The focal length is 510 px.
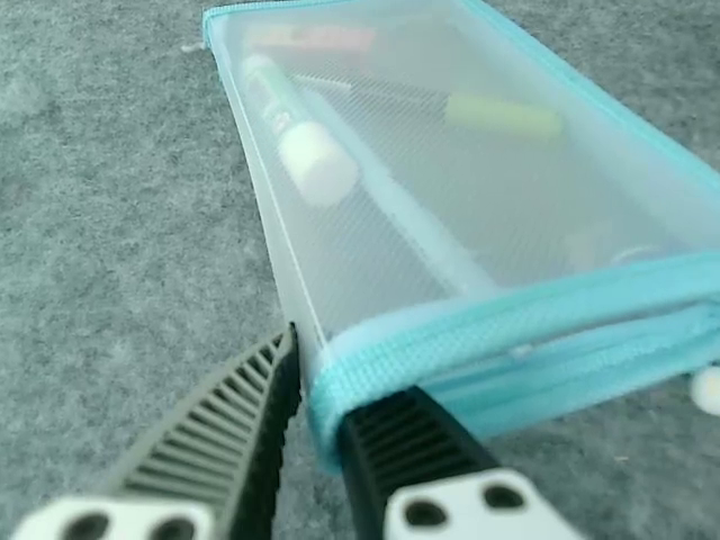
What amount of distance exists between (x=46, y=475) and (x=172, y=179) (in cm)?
11.1

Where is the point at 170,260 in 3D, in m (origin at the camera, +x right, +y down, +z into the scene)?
(-0.069, -0.005, 0.187)

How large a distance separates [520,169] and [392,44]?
0.274 feet

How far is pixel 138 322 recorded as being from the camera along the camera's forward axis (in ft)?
0.588

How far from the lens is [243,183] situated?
19.8cm

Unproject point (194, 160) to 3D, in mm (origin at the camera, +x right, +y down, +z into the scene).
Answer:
(-66, -46, 203)

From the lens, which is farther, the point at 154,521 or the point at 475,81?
the point at 475,81

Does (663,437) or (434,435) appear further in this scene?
(663,437)

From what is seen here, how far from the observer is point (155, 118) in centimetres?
21.2

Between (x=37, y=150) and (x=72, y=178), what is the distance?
0.022 m

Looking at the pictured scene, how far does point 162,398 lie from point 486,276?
113 millimetres

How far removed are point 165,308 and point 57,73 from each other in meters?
0.128

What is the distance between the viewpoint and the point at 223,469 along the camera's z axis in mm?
83

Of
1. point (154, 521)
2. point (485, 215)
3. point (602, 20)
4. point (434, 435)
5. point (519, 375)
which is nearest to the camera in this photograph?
point (154, 521)

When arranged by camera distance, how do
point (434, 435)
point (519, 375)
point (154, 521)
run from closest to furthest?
1. point (154, 521)
2. point (434, 435)
3. point (519, 375)

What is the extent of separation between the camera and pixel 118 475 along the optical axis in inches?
3.17

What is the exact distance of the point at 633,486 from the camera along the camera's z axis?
0.152 m

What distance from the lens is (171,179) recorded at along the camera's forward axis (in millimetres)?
200

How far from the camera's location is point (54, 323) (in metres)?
0.180

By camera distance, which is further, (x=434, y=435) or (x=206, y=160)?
(x=206, y=160)

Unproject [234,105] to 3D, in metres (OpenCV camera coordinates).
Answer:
(-0.050, -0.068, 0.204)

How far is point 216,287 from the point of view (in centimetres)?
18.3

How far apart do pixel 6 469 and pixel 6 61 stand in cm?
17.8
